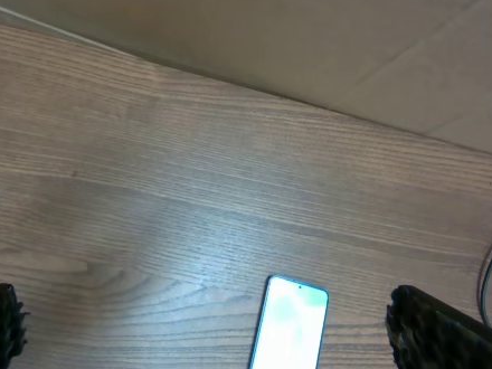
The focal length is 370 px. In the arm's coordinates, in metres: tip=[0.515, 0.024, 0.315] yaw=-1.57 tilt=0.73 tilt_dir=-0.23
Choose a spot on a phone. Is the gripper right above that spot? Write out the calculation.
Phone: at (290, 332)
Where the gripper would land: (134, 277)
Error right in the image ≈ 0.175 m
Error up in the image ≈ -0.058 m
Image right, in the arm's axes = (cos(yaw), sin(yaw)) = (cos(-1.57), sin(-1.57)) = (0.001, -1.000)
Image up, in the arm's axes = (-sin(yaw), cos(yaw)) = (1.000, 0.001)
Move = error right * image right + error up * image up = 0.175 * (0.001, -1.000) + (-0.058) * (1.000, 0.001) = (-0.058, -0.175) m
Goal = tip + move = (0.515, 0.024) + (-0.058, -0.175) = (0.457, -0.151) m
Length of the move = sqrt((-0.058)^2 + (-0.175)^2) = 0.184 m
Lined up (within 0.02 m)? 0.184 >= 0.02, so no
